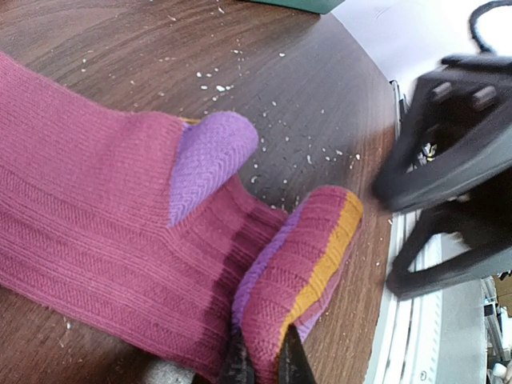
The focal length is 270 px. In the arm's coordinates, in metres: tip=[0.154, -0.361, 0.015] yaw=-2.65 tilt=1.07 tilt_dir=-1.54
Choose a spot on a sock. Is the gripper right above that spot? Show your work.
Sock: pixel (286, 288)
Going straight down, the gripper lands at: (244, 335)
Error right in the picture: about -0.008 m (measured in the arm's xy plane; from this camera angle, the point appears right of the landing spot)
Error up in the picture: about 0.017 m
Picture right, in the arm's axes = (cos(yaw), sin(yaw)) = (cos(-2.65), sin(-2.65)) = (-0.882, -0.472)
Picture up, in the arm's axes = (-sin(yaw), cos(yaw)) = (0.472, -0.882)
Move = error right * picture right + error up * picture up = -0.008 * (-0.882, -0.472) + 0.017 * (0.472, -0.882) = (0.015, -0.011) m
Goal = tip + move = (0.154, -0.361) + (0.015, -0.011) = (0.169, -0.372) m
Distance to move = sqrt(0.015^2 + (-0.011)^2) = 0.019 m
Lined up (within 0.02 m)? 0.019 < 0.02, so yes
